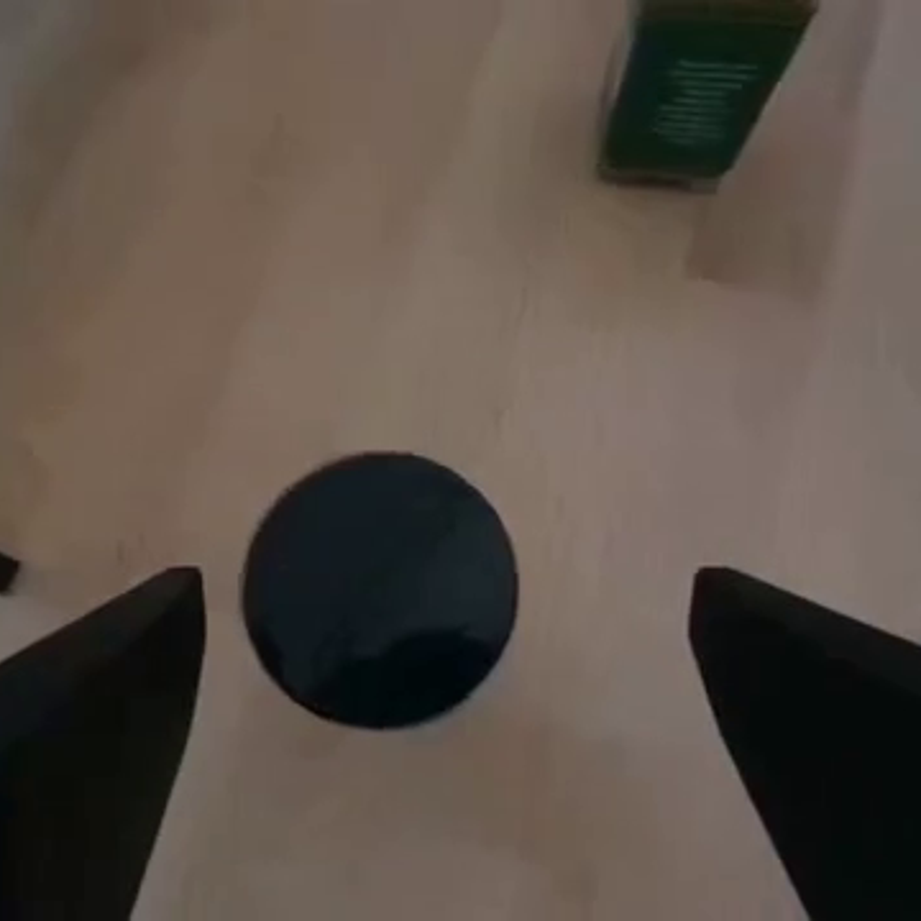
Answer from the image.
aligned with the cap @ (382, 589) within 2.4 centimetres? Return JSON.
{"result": true}

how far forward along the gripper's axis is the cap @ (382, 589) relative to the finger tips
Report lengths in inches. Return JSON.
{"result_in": 0.7}

